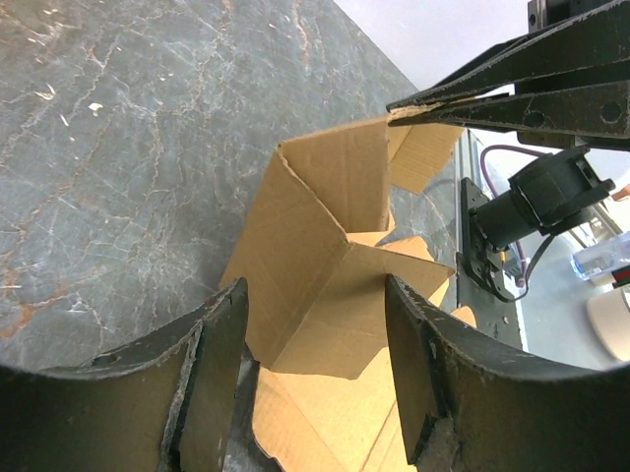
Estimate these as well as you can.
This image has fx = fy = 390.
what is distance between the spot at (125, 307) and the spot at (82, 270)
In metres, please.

About 0.027 metres.

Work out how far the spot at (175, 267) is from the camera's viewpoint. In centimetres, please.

About 22.0 centimetres.

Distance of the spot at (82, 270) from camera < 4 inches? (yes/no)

No.

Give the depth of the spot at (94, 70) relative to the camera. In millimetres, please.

About 248 millimetres.

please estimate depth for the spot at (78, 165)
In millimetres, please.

About 211 millimetres.

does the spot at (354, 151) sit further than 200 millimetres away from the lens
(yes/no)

No.

